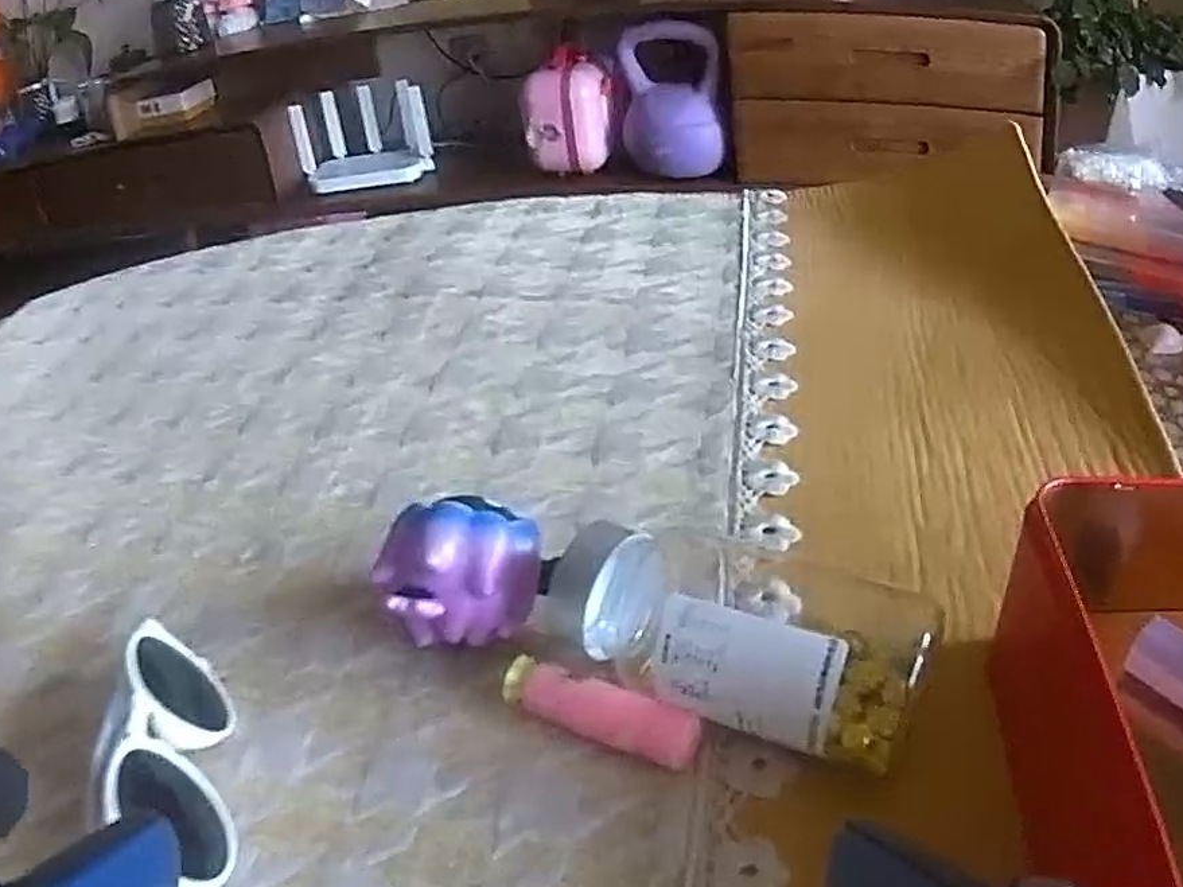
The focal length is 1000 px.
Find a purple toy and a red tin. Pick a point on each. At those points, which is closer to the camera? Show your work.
Purple toy: pixel (455, 567), depth ≈ 29.8 cm
Red tin: pixel (1070, 693), depth ≈ 21.5 cm
Depths: 21.5 < 29.8
Closer: red tin
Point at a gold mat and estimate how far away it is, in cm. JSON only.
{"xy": [921, 369], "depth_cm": 42.4}
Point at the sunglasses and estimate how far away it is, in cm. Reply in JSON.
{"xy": [168, 746], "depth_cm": 26.9}
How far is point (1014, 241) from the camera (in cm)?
46.3
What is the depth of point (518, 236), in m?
0.593
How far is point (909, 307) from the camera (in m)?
0.470
